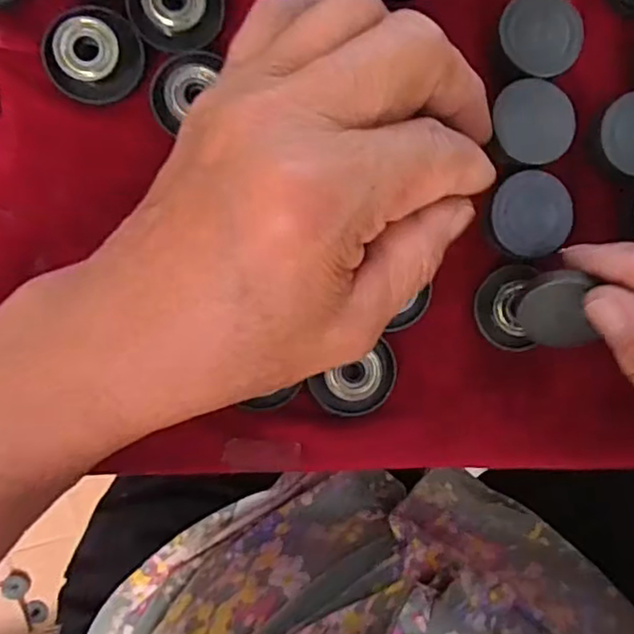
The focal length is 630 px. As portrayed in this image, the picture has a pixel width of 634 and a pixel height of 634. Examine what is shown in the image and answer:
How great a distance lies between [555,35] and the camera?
0.23 meters

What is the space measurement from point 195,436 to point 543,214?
6.05 inches

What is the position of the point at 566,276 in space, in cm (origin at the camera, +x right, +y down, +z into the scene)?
(8.6, -1.4, 20.5)

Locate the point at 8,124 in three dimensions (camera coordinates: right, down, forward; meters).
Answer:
(-0.108, -0.069, 0.245)

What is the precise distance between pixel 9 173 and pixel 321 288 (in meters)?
0.15

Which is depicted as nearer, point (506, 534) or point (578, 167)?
point (578, 167)

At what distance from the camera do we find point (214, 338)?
0.530ft

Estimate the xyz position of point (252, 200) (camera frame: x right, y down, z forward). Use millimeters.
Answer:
(-13, -27, 147)

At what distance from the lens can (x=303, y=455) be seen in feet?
0.82

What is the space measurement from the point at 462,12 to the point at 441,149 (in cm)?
11.6

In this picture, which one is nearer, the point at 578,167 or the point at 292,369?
the point at 292,369

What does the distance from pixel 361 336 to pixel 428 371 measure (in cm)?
8.5

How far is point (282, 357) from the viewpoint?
6.63 inches

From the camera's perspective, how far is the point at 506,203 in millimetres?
232

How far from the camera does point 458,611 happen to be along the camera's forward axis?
28.7 cm

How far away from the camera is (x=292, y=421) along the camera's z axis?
9.66 inches

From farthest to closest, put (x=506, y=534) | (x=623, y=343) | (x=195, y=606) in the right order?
(x=506, y=534), (x=195, y=606), (x=623, y=343)

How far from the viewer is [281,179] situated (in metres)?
0.14

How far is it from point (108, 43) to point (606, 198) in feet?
0.65

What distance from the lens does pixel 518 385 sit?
0.25 metres

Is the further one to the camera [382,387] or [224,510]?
[224,510]

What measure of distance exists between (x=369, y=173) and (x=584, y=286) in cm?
9.6

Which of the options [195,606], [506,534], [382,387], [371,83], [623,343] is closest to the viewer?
[371,83]
